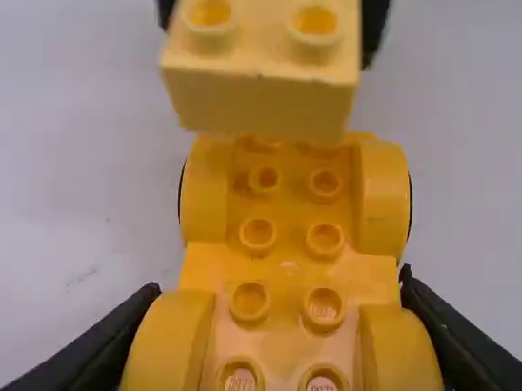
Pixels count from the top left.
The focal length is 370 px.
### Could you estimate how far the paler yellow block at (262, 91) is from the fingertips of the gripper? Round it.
6 centimetres

